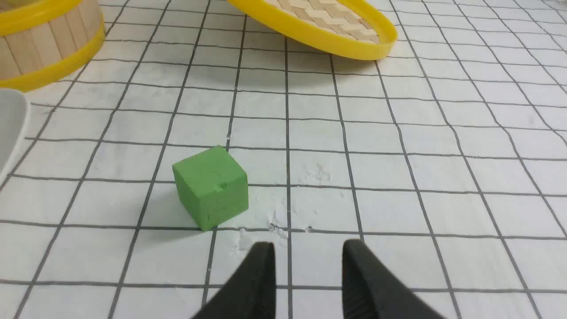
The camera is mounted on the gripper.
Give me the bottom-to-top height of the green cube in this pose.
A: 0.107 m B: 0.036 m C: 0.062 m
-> B: 0.036 m
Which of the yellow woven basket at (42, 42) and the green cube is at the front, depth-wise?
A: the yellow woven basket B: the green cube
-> B: the green cube
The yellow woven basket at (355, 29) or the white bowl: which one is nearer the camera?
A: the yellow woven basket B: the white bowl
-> B: the white bowl
